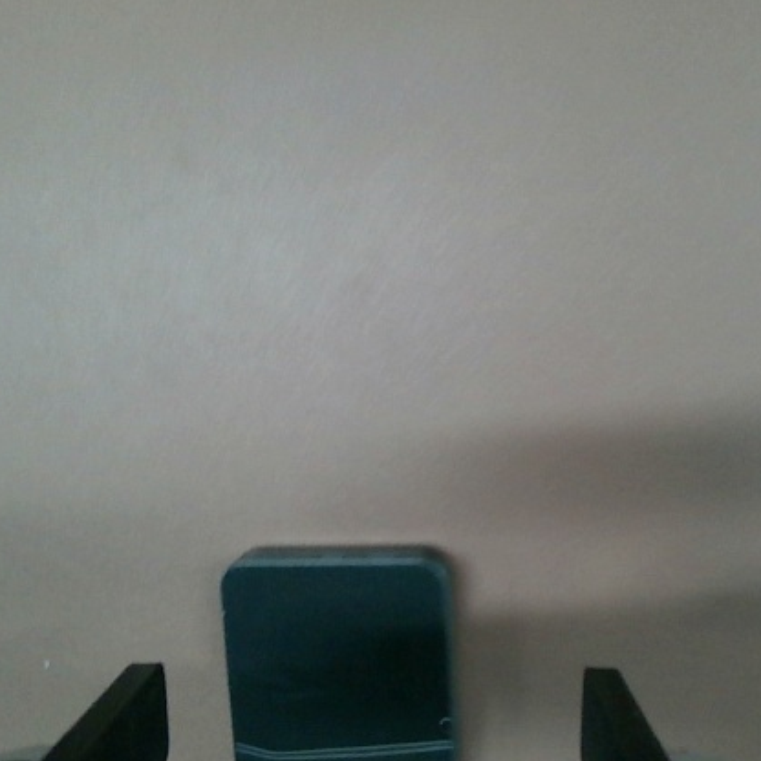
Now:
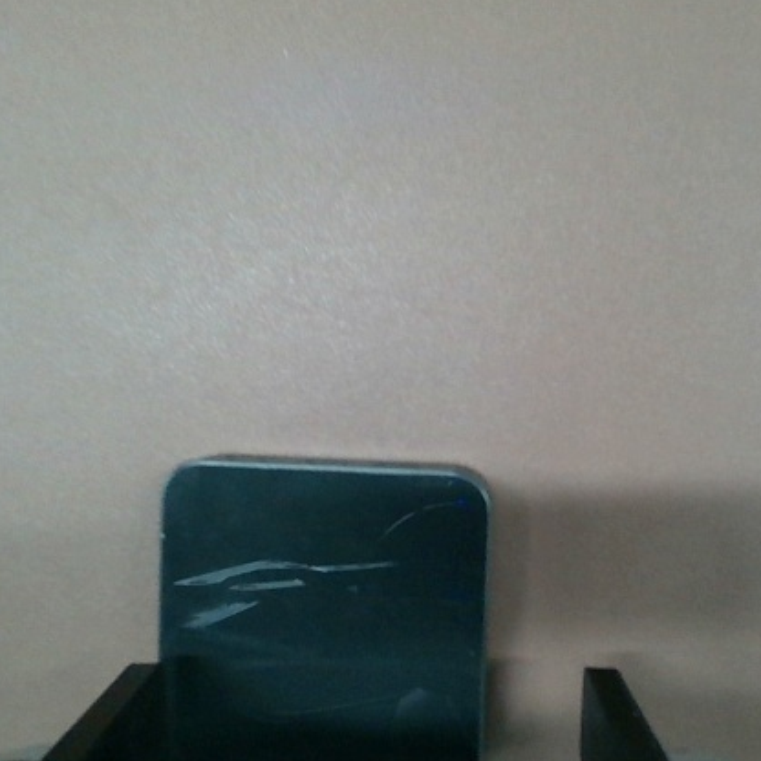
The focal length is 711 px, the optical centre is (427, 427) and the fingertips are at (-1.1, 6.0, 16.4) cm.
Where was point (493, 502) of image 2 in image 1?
[452, 576]
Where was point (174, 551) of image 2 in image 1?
[233, 636]
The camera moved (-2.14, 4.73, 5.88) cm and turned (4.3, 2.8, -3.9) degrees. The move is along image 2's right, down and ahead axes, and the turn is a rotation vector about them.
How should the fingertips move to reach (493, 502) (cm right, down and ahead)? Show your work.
Same point in image 1: (452, 576)
Lens distortion: small
With the camera's turn undone = (452, 576) rotated by (-4.3, -2.8, 3.9) degrees = (405, 633)
Shift in y = 633 - 502 = 131 px
Pixels from centre = 633 - 427 = 206 px
Depth = (focal length * move down - pixels from centre * move ahead) / shift = (711 * 4.73 - 206 * 5.88) / 131 = (3363.03 - 1211.28) / 131 = 2151.75 / 131 = 16.4 cm
Right of the camera = (x - centre x) * depth / focal length = (493 - 427) * 16.4 / 711 = 1.5 cm
Down from the camera = (y - centre y) * depth / focal length = (502 - 427) * 16.4 / 711 = 1.7 cm
From the fingertips = (right, down, depth) - fingertips = (1.5, 1.7, 16.4) - (-1.1, 6.0, 16.4) = (2.6, -4.3, 0.0) cm
Between the fingers? no
